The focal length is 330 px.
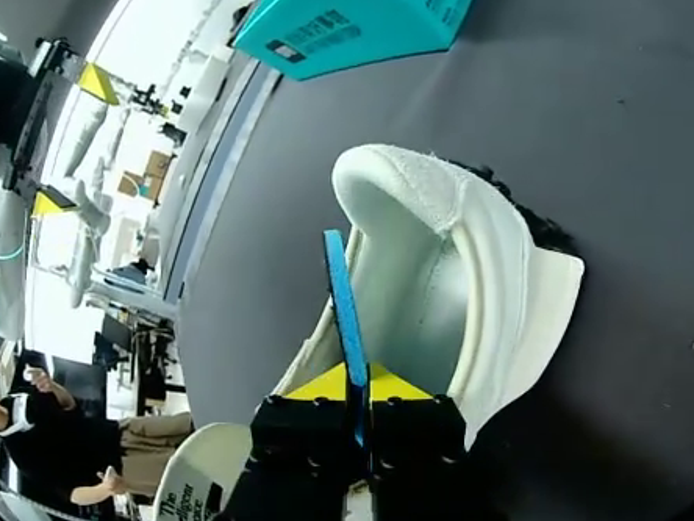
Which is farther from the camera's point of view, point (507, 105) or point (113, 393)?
point (113, 393)

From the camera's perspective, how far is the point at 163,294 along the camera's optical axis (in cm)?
108.7

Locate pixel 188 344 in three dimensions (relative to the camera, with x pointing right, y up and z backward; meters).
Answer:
(-0.356, -0.192, -0.660)

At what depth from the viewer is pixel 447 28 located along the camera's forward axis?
0.23 m

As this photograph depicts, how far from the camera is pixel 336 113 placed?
37.0cm

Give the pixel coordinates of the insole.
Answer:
[339,290]

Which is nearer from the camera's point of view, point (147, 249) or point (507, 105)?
point (507, 105)

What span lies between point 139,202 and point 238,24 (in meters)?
2.62

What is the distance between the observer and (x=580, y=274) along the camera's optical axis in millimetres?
130

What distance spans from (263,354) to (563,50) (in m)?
0.41

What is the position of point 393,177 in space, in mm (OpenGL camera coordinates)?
(14, 25, -94)

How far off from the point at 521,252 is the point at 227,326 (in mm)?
460

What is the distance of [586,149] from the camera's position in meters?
0.14

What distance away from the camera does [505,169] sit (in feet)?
0.60

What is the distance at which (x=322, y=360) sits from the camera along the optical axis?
139 mm

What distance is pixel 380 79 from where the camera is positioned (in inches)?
12.45

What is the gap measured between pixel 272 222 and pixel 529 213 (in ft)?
1.09

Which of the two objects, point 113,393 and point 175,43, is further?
point 113,393
